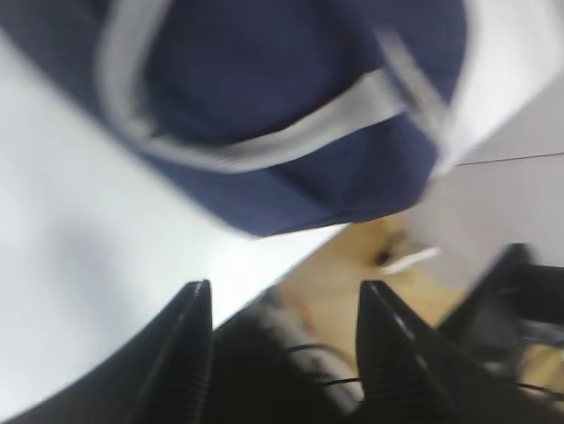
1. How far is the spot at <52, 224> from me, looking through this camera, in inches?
The spot at <52, 224> sits about 11.8 in away.
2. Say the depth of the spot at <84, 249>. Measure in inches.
That's 12.2 in.
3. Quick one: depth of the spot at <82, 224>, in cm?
Somewhere near 30.9 cm.
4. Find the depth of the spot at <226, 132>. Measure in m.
Somewhere near 0.241 m.
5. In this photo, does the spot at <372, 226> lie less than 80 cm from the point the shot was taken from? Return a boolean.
False
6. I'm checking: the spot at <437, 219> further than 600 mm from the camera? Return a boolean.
True
